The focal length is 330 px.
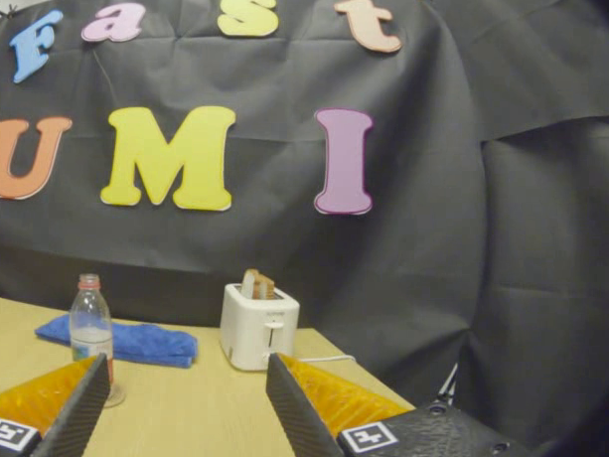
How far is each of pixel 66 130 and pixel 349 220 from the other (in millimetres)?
879

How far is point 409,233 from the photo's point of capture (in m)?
0.831

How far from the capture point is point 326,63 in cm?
82.6

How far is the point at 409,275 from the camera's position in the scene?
2.730ft

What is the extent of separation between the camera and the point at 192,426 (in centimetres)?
35.9

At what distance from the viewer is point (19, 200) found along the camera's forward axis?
686 mm

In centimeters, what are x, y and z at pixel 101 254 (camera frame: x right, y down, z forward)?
(-53.3, 8.6, 73.2)

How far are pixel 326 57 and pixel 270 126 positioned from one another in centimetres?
31.2

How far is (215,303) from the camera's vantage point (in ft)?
2.656

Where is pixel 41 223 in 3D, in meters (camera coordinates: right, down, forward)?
(-0.748, -0.013, 0.699)

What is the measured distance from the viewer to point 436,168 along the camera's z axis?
81.9cm

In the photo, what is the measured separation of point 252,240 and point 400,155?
0.471 metres

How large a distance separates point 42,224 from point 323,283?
32.74 inches

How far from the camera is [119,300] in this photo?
29.76 inches

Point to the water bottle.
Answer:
[90, 324]

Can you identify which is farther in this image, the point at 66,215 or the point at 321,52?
the point at 321,52
